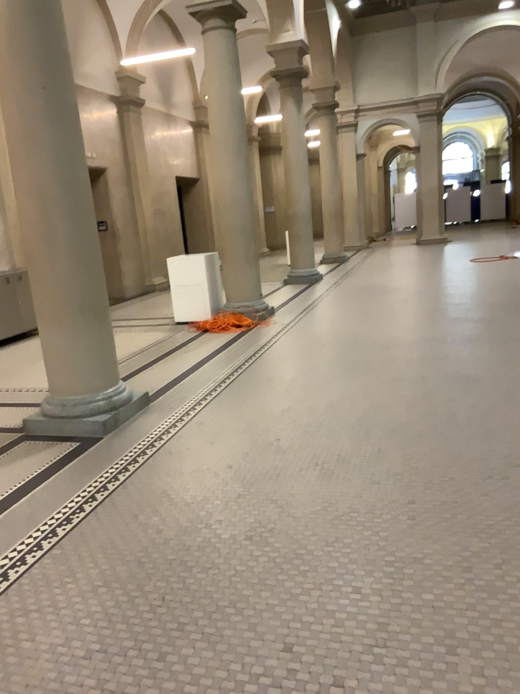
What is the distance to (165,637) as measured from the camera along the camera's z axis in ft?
7.00

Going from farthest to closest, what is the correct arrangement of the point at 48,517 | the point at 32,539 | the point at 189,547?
the point at 48,517 > the point at 32,539 > the point at 189,547

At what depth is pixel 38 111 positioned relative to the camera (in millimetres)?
3996

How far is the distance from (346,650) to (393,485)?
4.04 ft

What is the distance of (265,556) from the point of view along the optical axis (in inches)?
102

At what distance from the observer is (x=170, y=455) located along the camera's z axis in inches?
150

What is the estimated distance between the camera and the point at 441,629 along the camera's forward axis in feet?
6.74

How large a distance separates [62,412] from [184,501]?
1.80m

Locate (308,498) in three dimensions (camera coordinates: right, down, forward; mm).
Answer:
(265, 844, 3066)

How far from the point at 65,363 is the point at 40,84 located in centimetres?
198

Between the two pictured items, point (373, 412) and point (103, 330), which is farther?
point (103, 330)

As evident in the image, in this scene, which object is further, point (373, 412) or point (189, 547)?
point (373, 412)

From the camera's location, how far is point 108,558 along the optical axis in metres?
2.68

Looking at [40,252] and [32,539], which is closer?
[32,539]

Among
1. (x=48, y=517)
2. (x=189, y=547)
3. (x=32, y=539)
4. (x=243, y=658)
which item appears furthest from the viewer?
(x=48, y=517)

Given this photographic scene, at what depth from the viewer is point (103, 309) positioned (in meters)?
4.57

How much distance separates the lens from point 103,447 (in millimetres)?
4035

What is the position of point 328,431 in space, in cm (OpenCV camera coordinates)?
(47, 62, 395)

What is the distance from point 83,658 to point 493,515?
6.16 ft

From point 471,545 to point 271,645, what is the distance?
1015 millimetres

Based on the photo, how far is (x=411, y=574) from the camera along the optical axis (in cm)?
236

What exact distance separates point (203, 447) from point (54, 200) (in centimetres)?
203

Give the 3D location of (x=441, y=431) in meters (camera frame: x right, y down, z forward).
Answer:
(1.19, 0.60, 3.77)
